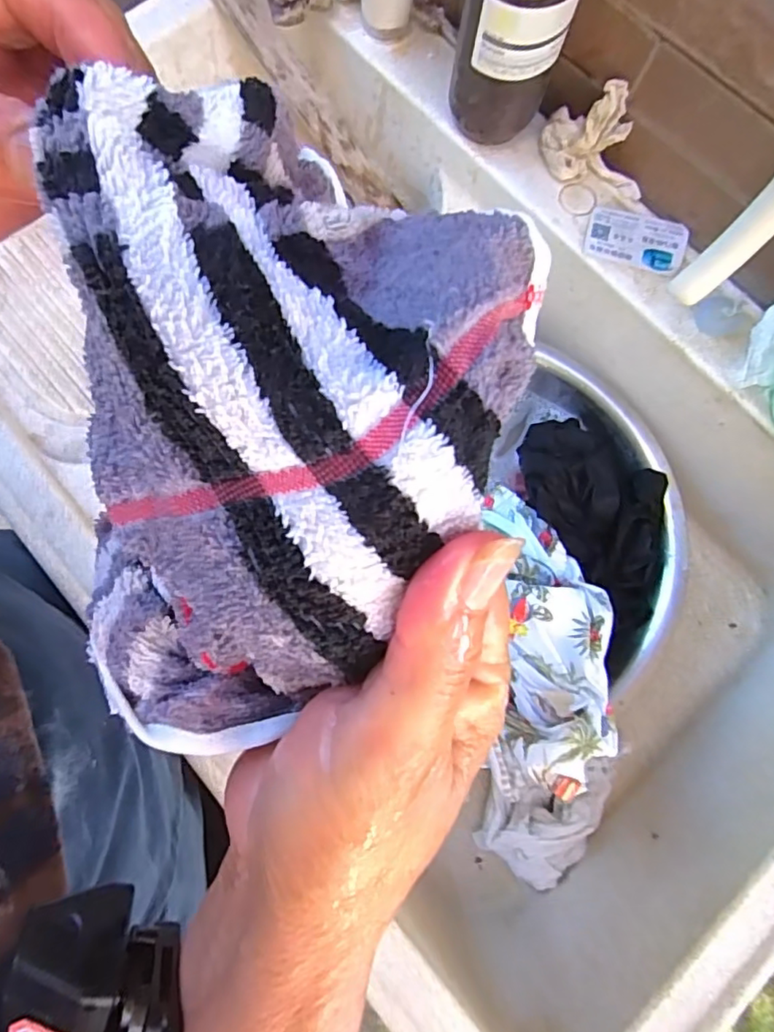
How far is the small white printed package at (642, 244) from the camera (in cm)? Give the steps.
Edge pixels: (586, 226), (686, 251)
Actual size ~ 9.4 cm
Apparent size = sqrt((686 - 586)**2 + (251 - 226)**2) = 103 px
Focal length ~ 570 px
Distance from the camera = focal length * actual size / apparent size = 570 * 9.4 / 103 = 52.0 cm
